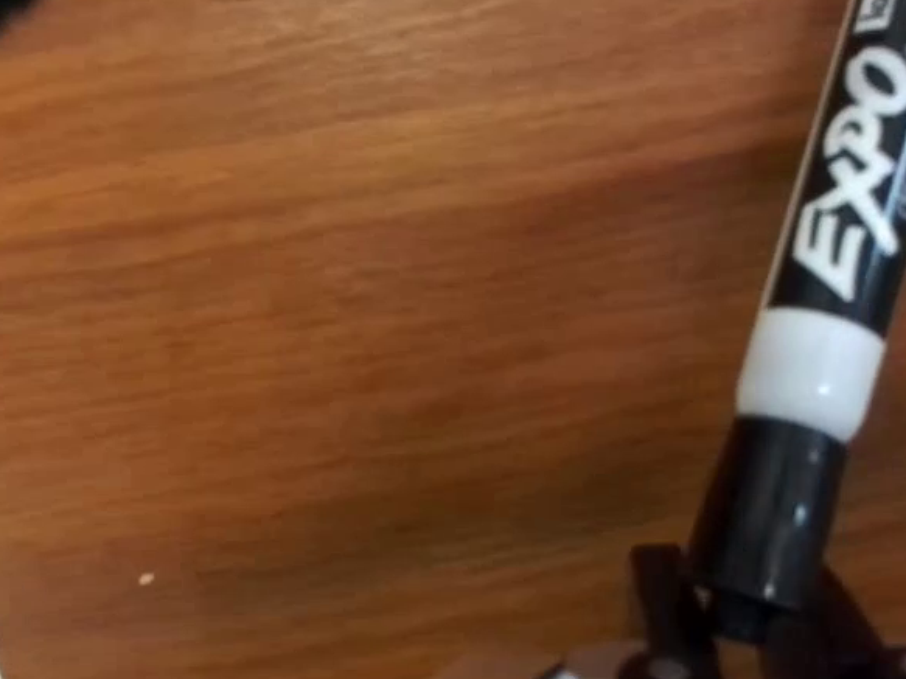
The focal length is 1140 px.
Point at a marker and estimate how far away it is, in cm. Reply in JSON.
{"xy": [830, 230], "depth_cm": 15.0}
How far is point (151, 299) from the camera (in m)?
0.195
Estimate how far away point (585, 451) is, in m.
0.196
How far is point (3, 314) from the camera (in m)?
0.198
